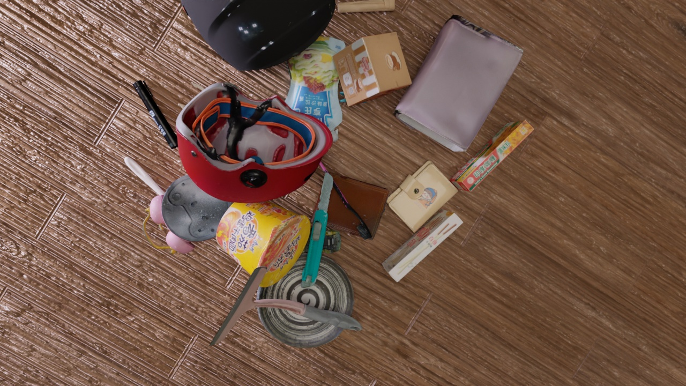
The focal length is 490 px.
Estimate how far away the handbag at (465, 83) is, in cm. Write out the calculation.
Edge pixels: (489, 31), (428, 137)
True size ≈ 21.3 cm
Size in pixels = √((489 − 428)² + (137 − 31)²) = 122 px
Depth = focal length × true size / size in pixels = 490 × 21.3 / 122 = 85.5 cm
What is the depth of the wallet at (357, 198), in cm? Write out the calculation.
Edge pixels: (329, 199), (382, 215)
True size ≈ 10.1 cm
Size in pixels = √((382 − 329)² + (215 − 199)²) = 55 px
Depth = focal length × true size / size in pixels = 490 × 10.1 / 55 = 90.0 cm
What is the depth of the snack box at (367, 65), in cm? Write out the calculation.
Edge pixels: (338, 77), (404, 56)
True size ≈ 11.7 cm
Size in pixels = √((404 − 338)² + (77 − 56)²) = 69 px
Depth = focal length × true size / size in pixels = 490 × 11.7 / 69 = 83.1 cm
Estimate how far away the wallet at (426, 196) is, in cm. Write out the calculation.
Edge pixels: (398, 216), (443, 174)
True size ≈ 11.5 cm
Size in pixels = √((443 − 398)² + (216 − 174)²) = 62 px
Depth = focal length × true size / size in pixels = 490 × 11.5 / 62 = 90.9 cm
